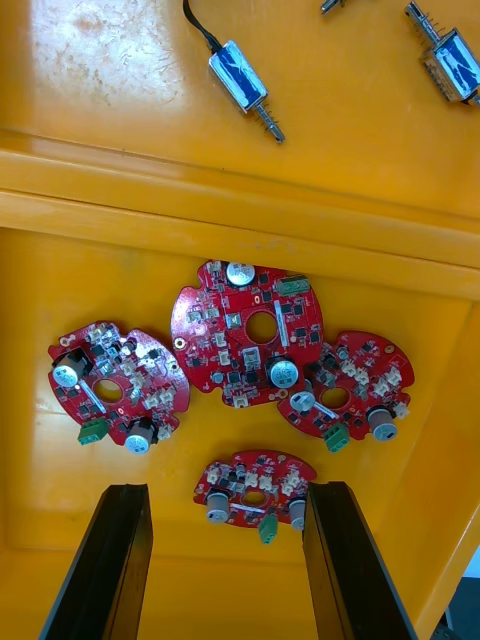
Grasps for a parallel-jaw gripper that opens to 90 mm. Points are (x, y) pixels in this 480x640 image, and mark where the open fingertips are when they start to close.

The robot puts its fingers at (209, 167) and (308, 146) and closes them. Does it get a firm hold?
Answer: No

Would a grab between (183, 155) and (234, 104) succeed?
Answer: No

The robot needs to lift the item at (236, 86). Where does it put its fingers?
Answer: [[223, 125], [278, 74]]

